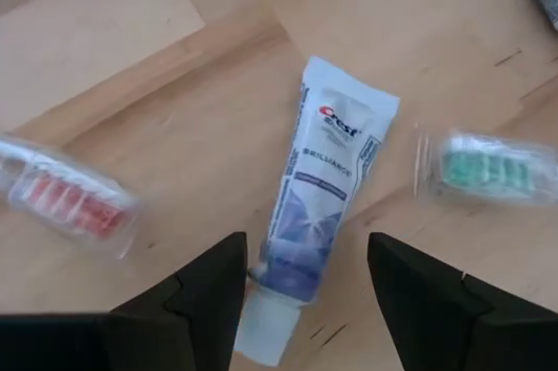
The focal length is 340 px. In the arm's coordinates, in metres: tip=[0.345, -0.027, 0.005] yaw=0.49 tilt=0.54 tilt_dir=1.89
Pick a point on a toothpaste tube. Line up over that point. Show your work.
Toothpaste tube: pixel (314, 171)
Where the gripper would land: (310, 250)
Offset right in the picture ~ 0.001 m
Offset up in the picture ~ 0.025 m
Picture right, in the arm's axes = (cos(yaw), sin(yaw)) = (cos(0.49), sin(0.49)) = (0.882, 0.471)
Picture up, in the arm's axes = (-sin(yaw), cos(yaw)) = (-0.471, 0.882)
Move = offset right * picture right + offset up * picture up = 0.001 * (0.882, 0.471) + 0.025 * (-0.471, 0.882) = (-0.011, 0.023) m
New position = tip + move = (0.345, -0.027) + (-0.011, 0.023) = (0.334, -0.004) m
Length of the move = sqrt((-0.011)**2 + 0.023**2) = 0.025 m
Lined up before moving (within 0.02 m)? 0.025 >= 0.02, so no
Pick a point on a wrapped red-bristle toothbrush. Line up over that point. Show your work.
Wrapped red-bristle toothbrush: pixel (51, 193)
Where the gripper would land: (310, 250)
Offset right in the picture ~ -0.083 m
Offset up in the picture ~ 0.017 m
Picture right, in the arm's axes = (cos(yaw), sin(yaw)) = (cos(0.49), sin(0.49)) = (0.882, 0.471)
Picture up, in the arm's axes = (-sin(yaw), cos(yaw)) = (-0.471, 0.882)
Move = offset right * picture right + offset up * picture up = -0.083 * (0.882, 0.471) + 0.017 * (-0.471, 0.882) = (-0.081, -0.024) m
New position = tip + move = (0.345, -0.027) + (-0.081, -0.024) = (0.264, -0.051) m
Length of the move = sqrt((-0.081)**2 + (-0.024)**2) = 0.084 m
Lined up before moving (within 0.02 m)? 0.084 >= 0.02, so no
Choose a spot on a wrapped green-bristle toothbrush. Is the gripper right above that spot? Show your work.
Wrapped green-bristle toothbrush: pixel (503, 171)
Where the gripper would land: (310, 250)
Offset right in the picture ~ 0.066 m
Offset up in the picture ~ 0.026 m
Picture right, in the arm's axes = (cos(yaw), sin(yaw)) = (cos(0.49), sin(0.49)) = (0.882, 0.471)
Picture up, in the arm's axes = (-sin(yaw), cos(yaw)) = (-0.471, 0.882)
Move = offset right * picture right + offset up * picture up = 0.066 * (0.882, 0.471) + 0.026 * (-0.471, 0.882) = (0.046, 0.054) m
New position = tip + move = (0.345, -0.027) + (0.046, 0.054) = (0.391, 0.027) m
Length of the move = sqrt(0.046**2 + 0.054**2) = 0.071 m
Lined up (within 0.02 m)? 0.071 >= 0.02, so no
